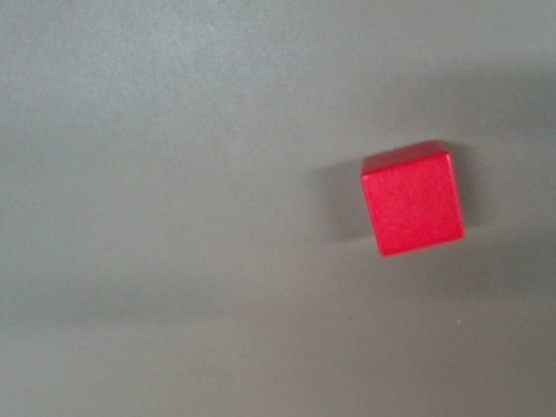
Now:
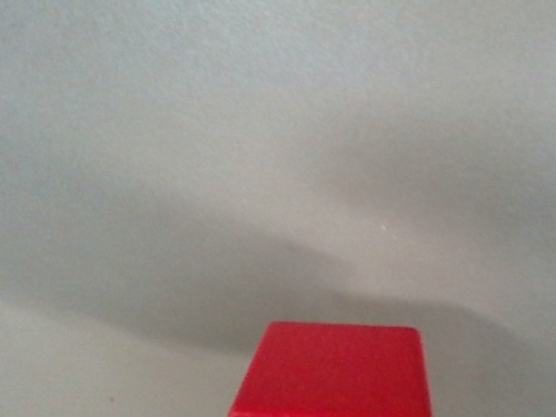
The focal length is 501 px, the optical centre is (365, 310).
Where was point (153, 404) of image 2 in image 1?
[380, 311]
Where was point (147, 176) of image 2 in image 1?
[335, 156]
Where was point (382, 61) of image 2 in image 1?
[451, 18]
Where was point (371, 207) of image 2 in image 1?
[476, 110]
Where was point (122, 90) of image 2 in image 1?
[307, 109]
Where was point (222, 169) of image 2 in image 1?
[378, 129]
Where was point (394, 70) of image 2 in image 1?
[460, 19]
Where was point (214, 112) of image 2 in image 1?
[363, 97]
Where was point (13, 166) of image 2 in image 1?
[256, 187]
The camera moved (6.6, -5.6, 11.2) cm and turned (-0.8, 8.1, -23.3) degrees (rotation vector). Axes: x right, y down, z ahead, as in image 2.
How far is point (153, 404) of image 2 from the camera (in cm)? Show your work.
Match in image 1: (380, 311)
Lens distortion: small
With the camera's turn undone = (380, 311) rotated by (0.8, -8.1, 23.3) degrees = (311, 296)
Disparity in x = 311 − 153 = 158 px
Pixels from centre = 311 − 365 = -54 px
Depth = (focal length × move right − pixels from centre × move ahead) / disparity = (501 × 6.6 − (-54) × 11.2) / 158 = (3306.6 − (-604.8)) / 158 = 3911.4 / 158 = 24.8 cm
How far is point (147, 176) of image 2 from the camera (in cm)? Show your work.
Match in image 1: (335, 156)
Lens distortion: small
With the camera's turn undone = (335, 156) rotated by (0.8, -8.1, 23.3) degrees = (331, 133)
Disparity in x = 331 − 147 = 184 px
Pixels from centre = 331 − 365 = -34 px
Depth = (focal length × move right − pixels from centre × move ahead) / disparity = (501 × 6.6 − (-34) × 11.2) / 184 = (3306.6 − (-380.8)) / 184 = 3687.4 / 184 = 20.0 cm
